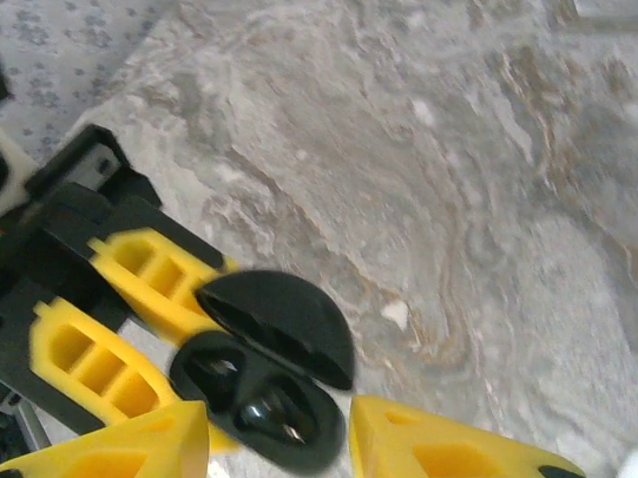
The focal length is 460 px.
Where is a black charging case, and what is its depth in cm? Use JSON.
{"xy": [284, 339], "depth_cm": 10.6}
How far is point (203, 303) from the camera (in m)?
0.121
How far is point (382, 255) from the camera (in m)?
0.363
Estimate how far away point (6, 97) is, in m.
0.119
